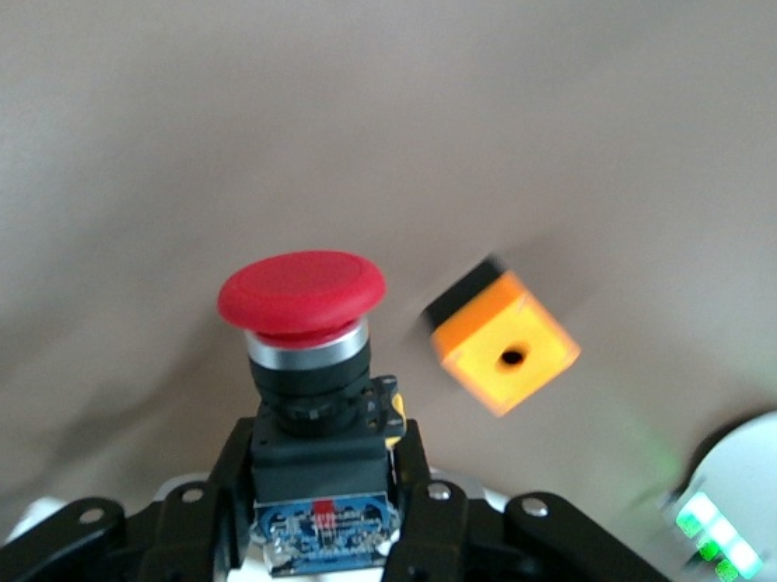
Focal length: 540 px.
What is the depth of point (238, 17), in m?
0.32
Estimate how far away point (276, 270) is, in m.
0.14
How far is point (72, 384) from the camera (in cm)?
41.9
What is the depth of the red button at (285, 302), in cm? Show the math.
True size ≈ 3.9 cm
Edge pixels: (222, 315), (384, 282)
Apparent size = sqrt((384 - 222)^2 + (315 - 282)^2) = 165 px
Distance = focal length * true size / apparent size = 540 * 3.9 / 165 = 12.8 cm
